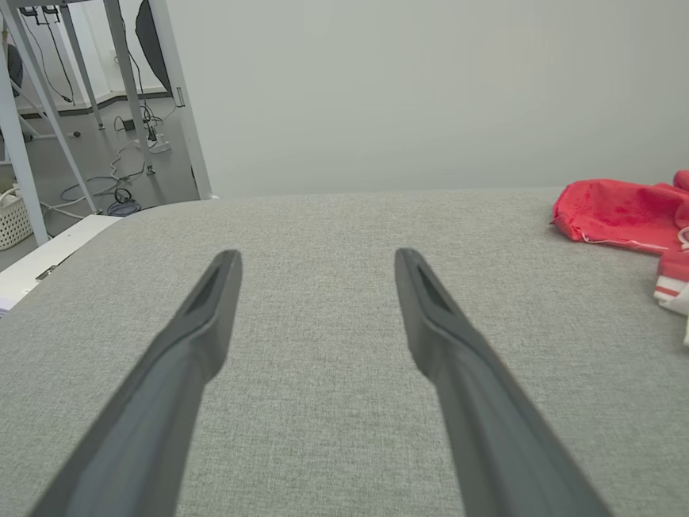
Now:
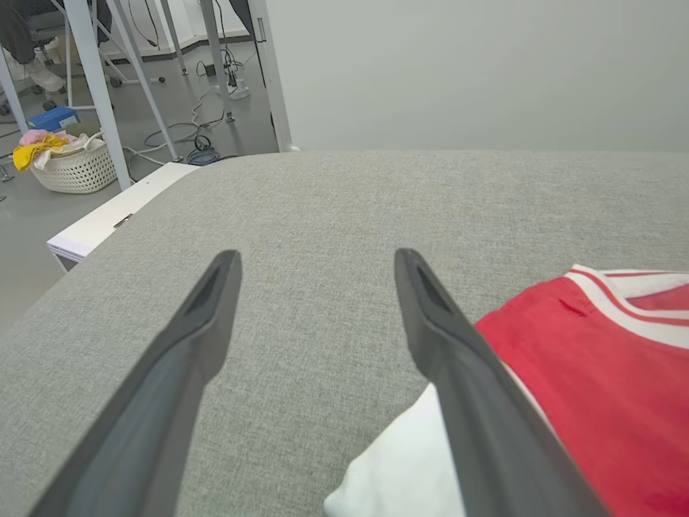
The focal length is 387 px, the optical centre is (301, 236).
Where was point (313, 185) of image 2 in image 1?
[228, 224]
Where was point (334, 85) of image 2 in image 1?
[245, 142]
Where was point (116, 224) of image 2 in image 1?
[39, 276]
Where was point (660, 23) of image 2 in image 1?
[483, 94]
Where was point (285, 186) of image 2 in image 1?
[205, 226]
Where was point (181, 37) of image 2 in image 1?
[97, 93]
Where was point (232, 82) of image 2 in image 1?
[152, 137]
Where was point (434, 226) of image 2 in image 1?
[317, 247]
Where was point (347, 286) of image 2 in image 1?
[254, 293]
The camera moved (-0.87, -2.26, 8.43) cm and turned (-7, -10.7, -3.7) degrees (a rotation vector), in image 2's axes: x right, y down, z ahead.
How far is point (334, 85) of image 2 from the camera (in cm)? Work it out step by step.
Same point in image 1: (245, 142)
Lens distortion: small
With the camera's turn undone = (245, 142) rotated by (7, 10.7, 3.7) degrees = (325, 90)
Shift in x = 325 − 334 = -9 px, too small to triangulate
Depth by eye ≈ 61.0 cm
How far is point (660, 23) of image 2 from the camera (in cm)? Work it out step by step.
Same point in image 1: (483, 94)
Lens distortion: too large to triangulate
Depth by eye ≈ 42.3 cm
